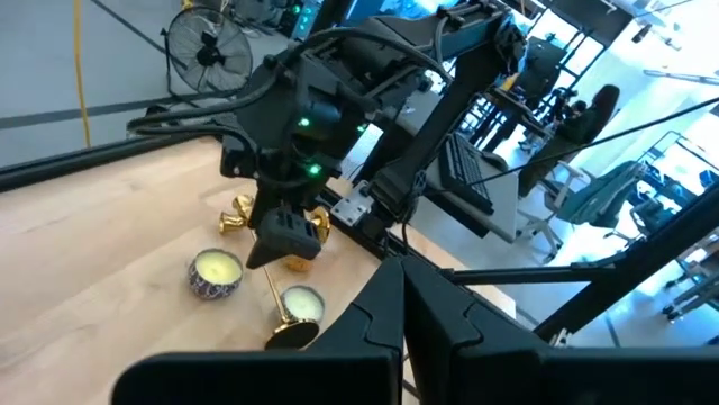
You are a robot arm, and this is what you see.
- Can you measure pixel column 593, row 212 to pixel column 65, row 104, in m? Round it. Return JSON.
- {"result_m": 3.9}
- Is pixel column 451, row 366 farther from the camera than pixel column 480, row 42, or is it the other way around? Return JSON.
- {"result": "pixel column 480, row 42"}
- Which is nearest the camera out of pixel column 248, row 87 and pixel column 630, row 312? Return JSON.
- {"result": "pixel column 248, row 87"}
